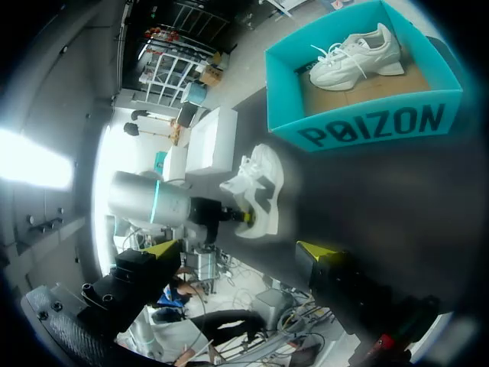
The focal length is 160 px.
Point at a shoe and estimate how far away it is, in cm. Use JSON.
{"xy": [255, 187], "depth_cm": 44.7}
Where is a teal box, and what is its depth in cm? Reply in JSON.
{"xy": [325, 125], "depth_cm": 24.5}
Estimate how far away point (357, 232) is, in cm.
27.3
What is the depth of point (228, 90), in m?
2.489
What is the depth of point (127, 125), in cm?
348.5
